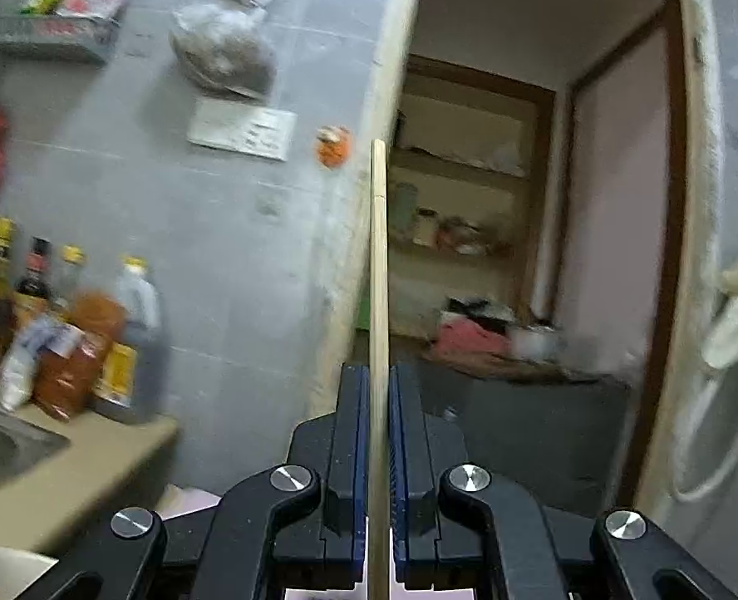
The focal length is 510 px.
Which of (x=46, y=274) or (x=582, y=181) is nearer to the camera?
(x=46, y=274)

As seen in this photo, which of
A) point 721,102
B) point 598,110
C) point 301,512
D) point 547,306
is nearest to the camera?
point 301,512

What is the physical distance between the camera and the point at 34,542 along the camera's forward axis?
0.332 meters

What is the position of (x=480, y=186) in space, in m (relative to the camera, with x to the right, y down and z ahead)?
(0.506, -0.507, 2.228)

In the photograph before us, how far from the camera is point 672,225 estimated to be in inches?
38.84

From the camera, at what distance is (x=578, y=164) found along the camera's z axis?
6.266ft

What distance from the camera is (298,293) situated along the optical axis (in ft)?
2.691

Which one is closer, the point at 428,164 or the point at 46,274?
the point at 46,274

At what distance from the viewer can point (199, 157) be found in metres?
0.802

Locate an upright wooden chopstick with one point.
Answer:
(378,269)

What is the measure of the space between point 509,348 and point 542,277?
1.853ft

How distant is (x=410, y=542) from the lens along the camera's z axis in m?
0.073

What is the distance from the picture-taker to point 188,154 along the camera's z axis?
80.0 cm

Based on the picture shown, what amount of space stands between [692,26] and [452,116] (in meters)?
1.372

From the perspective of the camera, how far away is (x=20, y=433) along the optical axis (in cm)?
53.3

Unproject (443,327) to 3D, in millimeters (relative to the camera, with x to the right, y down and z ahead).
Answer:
(290, 107, 1983)

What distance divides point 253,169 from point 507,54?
5.790 feet

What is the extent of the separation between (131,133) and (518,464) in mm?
1152
